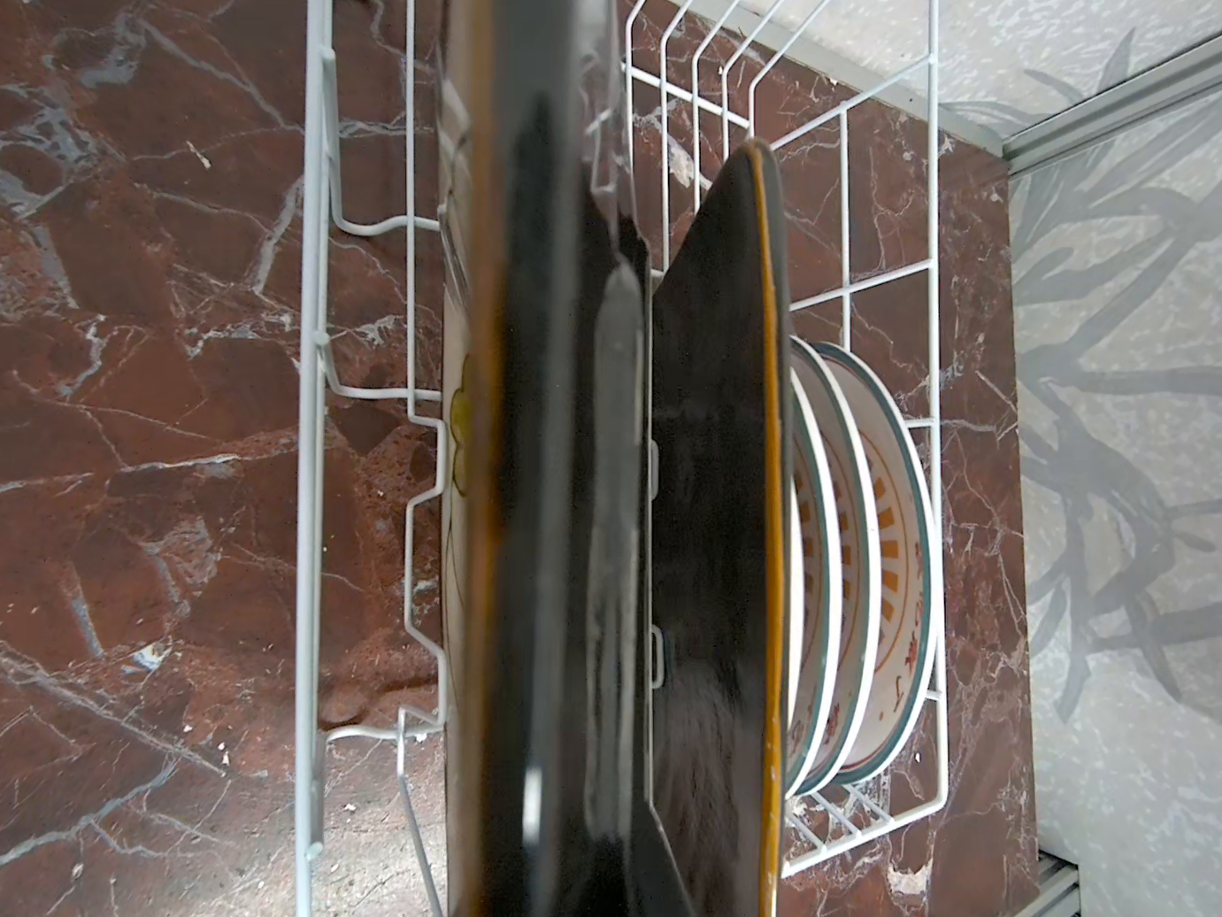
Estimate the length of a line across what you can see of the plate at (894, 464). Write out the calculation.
True size ≈ 13.3 cm
Opposite edges: (872, 372), (891, 757)
Apparent size = √((891 - 872)² + (757 - 372)²) = 385 px
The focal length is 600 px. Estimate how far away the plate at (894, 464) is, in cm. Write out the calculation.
Depth = focal length × true size / apparent size = 600 × 13.3 / 385 = 20.7 cm
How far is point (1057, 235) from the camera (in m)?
0.642
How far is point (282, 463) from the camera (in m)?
0.274
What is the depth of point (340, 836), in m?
0.283
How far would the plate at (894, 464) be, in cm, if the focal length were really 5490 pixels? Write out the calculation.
Depth = focal length × true size / apparent size = 5490 × 13.3 / 385 = 189.7 cm
